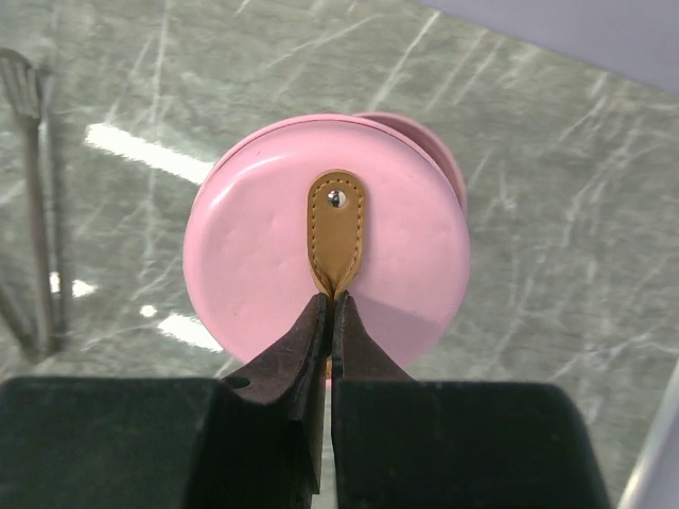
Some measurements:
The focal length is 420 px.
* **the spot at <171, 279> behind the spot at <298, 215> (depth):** 247 mm
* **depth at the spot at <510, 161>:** 380 mm
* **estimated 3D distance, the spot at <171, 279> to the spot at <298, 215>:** 290 mm
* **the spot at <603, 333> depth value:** 391 mm
